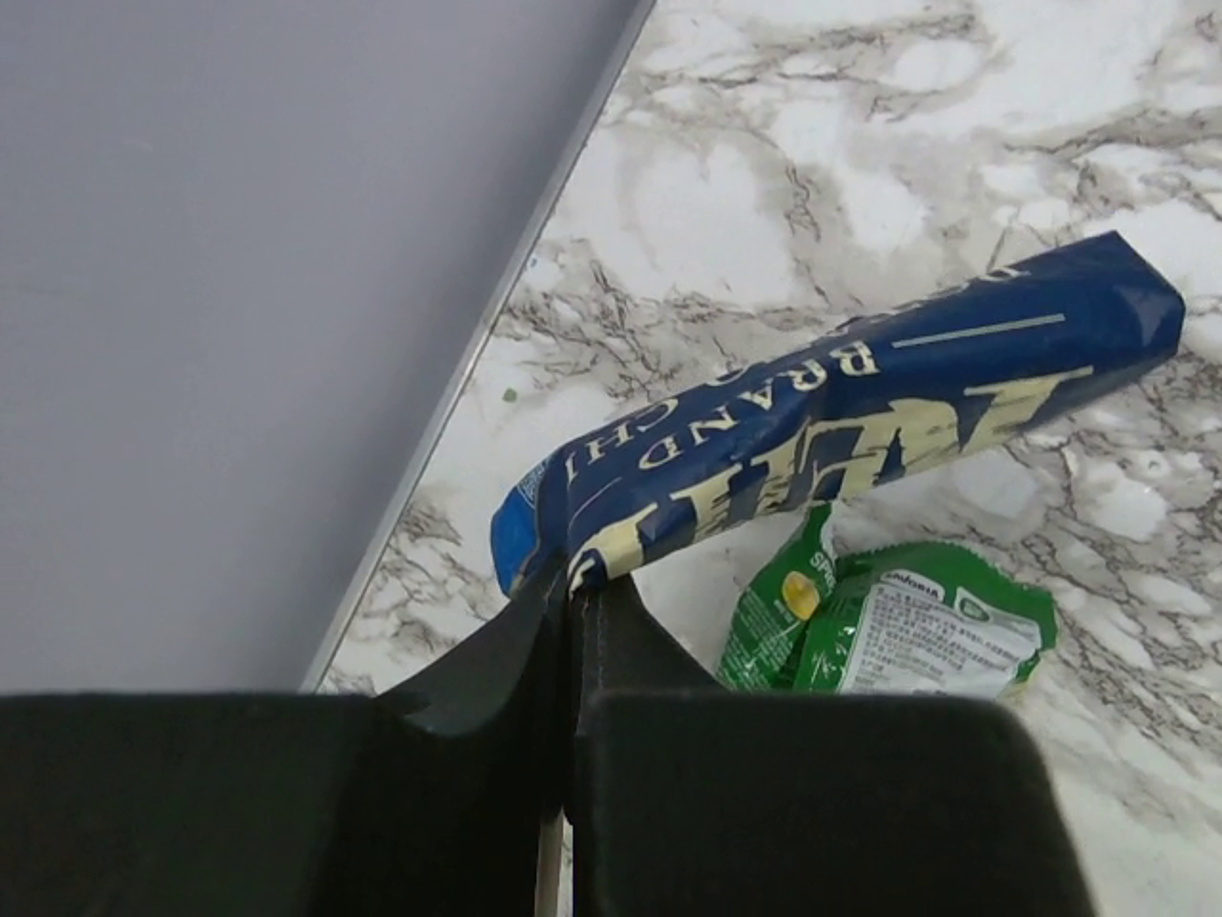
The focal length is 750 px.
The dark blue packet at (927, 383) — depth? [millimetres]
118 millimetres

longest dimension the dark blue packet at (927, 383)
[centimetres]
12.9 centimetres

